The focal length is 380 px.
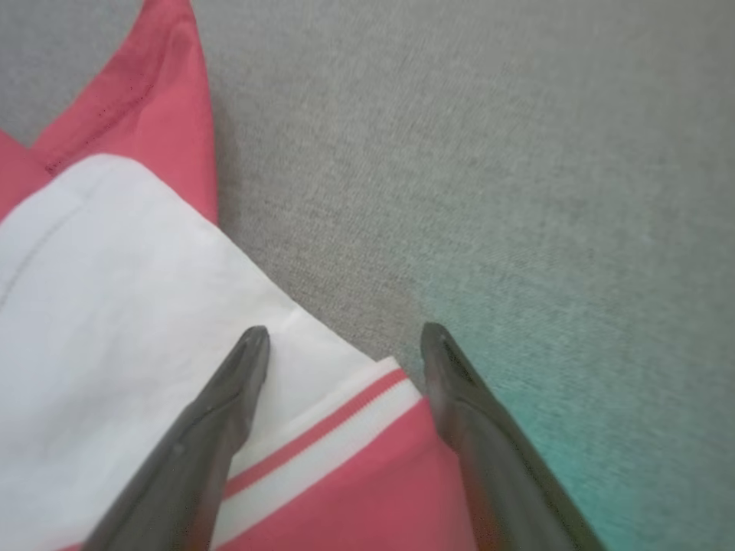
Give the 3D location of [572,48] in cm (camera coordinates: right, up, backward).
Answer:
(8.5, 9.4, -16.8)

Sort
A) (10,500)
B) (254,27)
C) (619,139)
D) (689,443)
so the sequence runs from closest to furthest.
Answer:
1. (10,500)
2. (689,443)
3. (619,139)
4. (254,27)

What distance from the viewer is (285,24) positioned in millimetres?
171

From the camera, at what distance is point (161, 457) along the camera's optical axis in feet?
0.20

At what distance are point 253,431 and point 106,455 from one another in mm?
38

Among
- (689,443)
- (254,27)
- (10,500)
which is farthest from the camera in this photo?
(254,27)

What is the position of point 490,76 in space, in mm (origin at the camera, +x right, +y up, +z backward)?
(48, 78, -158)

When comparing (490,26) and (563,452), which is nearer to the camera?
(563,452)

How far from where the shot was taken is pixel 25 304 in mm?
100

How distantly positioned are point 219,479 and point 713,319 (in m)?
0.15

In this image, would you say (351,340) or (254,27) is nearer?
(351,340)

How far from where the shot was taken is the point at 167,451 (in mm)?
63

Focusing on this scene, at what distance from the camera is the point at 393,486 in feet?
0.30

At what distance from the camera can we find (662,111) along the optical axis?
153mm

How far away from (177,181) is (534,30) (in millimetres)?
160

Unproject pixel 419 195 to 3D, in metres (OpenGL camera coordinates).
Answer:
(0.017, 0.027, -0.133)

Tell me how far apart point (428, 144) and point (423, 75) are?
0.04 metres

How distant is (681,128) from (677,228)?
46 millimetres

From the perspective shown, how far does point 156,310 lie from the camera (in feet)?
0.33

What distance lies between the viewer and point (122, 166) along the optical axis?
0.12 m

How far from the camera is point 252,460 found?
0.09 meters

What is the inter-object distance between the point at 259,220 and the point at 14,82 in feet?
0.47

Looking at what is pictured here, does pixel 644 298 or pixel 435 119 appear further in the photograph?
pixel 435 119
